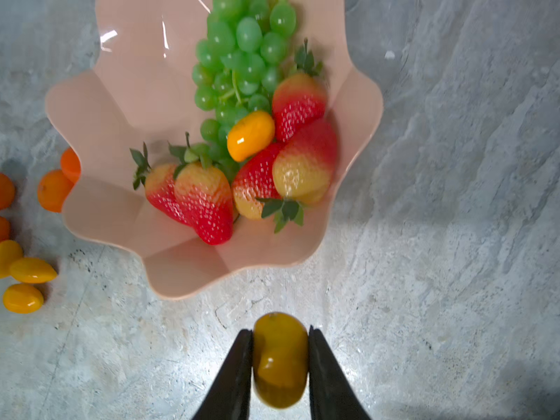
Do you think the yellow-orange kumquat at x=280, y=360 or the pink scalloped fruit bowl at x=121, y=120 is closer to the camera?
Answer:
yellow-orange kumquat
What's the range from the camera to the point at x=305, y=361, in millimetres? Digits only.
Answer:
85
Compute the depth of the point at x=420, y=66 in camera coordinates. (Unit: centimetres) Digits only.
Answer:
21.0
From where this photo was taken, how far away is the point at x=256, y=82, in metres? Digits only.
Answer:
0.178
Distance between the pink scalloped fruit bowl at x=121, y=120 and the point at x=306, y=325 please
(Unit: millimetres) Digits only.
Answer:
240
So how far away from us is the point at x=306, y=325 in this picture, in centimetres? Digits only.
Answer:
20.9
